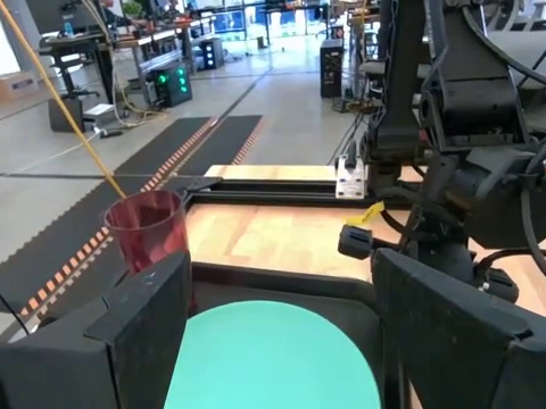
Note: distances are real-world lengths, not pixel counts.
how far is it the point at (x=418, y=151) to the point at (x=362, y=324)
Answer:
30.7 centimetres
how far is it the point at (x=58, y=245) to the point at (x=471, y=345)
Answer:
241.5 centimetres
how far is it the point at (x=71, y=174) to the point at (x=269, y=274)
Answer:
301.7 centimetres
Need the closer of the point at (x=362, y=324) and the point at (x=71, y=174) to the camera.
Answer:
the point at (x=362, y=324)
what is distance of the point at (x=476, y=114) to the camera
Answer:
33.4 centimetres
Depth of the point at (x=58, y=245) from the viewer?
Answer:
208.8 centimetres
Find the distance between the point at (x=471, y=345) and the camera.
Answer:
6.8 centimetres
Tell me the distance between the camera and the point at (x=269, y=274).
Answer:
49.8 centimetres
